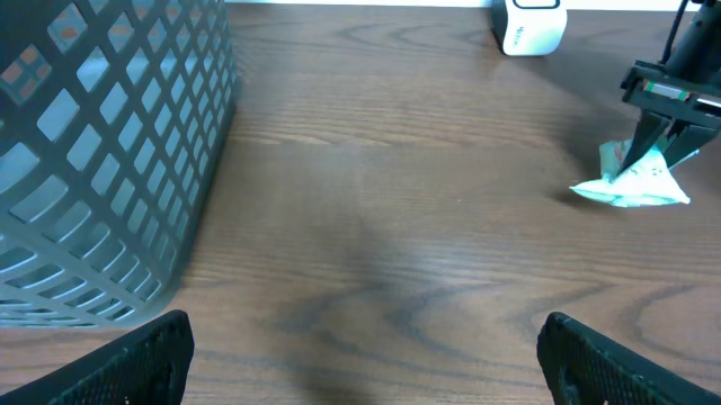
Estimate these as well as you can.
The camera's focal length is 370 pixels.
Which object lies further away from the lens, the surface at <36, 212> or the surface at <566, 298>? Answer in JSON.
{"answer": "surface at <566, 298>"}
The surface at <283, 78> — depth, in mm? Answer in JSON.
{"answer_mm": 523}
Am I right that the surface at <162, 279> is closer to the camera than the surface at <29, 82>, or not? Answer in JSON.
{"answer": false}
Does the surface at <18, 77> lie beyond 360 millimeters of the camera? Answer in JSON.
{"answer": false}
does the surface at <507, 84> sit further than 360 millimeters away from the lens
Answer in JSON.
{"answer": true}
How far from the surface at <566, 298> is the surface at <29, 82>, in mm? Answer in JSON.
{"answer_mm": 410}
